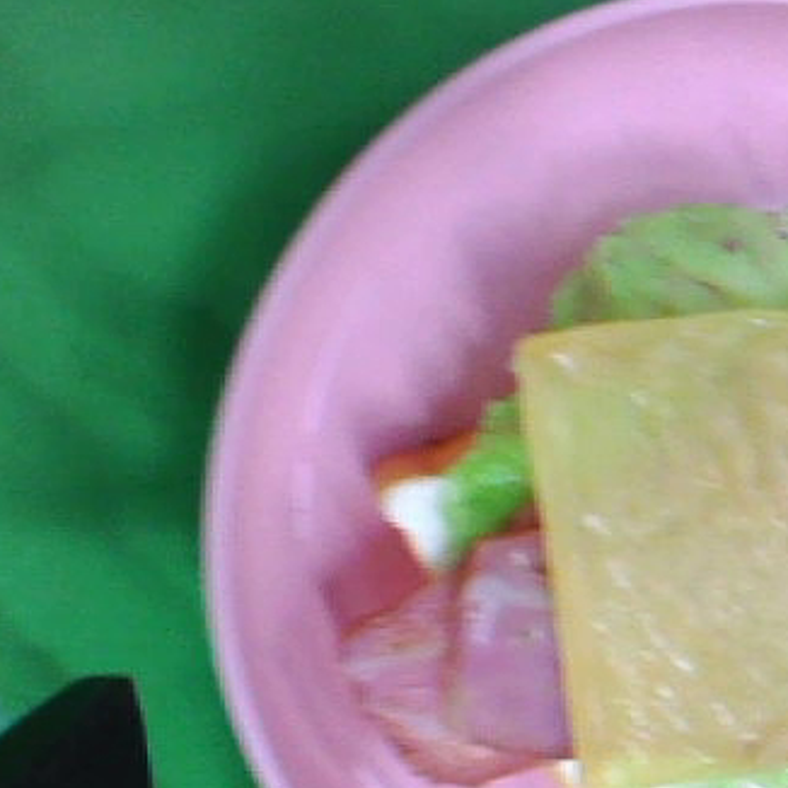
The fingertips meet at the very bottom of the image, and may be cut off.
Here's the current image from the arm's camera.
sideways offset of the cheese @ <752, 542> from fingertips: 44 mm to the right
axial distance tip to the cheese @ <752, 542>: 103 mm
